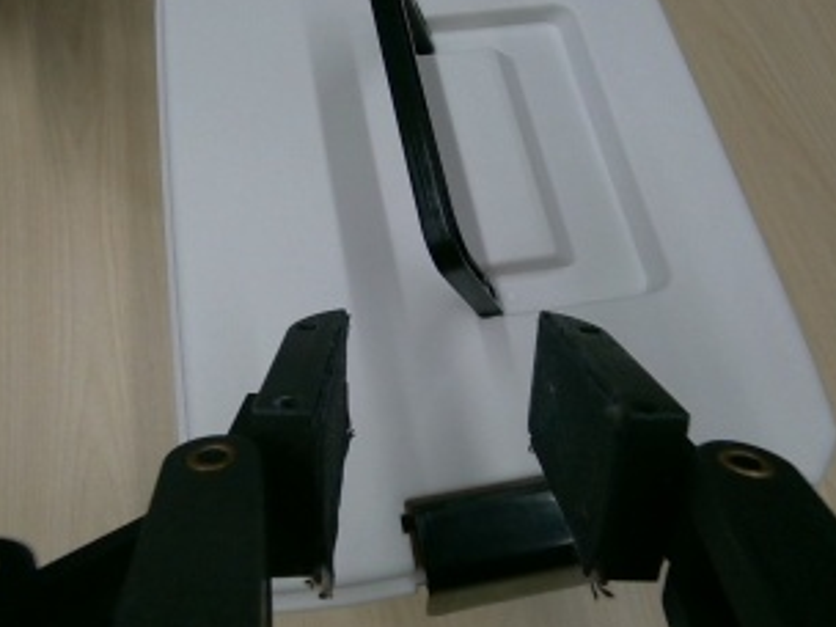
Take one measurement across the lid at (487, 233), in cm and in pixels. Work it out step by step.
Actual span ≈ 18.4 cm
Endpoints: (170, 319), (730, 168)
Span in the image = √((730 − 170)² + (319 − 168)²) = 580 px
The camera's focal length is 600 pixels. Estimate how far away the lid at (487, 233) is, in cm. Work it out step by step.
Depth = focal length × actual span / span in the image = 600 × 18.4 / 580 = 19.0 cm
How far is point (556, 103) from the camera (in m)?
0.206
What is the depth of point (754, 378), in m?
0.172
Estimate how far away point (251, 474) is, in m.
0.064
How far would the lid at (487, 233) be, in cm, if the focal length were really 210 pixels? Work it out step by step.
Depth = focal length × actual span / span in the image = 210 × 18.4 / 580 = 6.7 cm
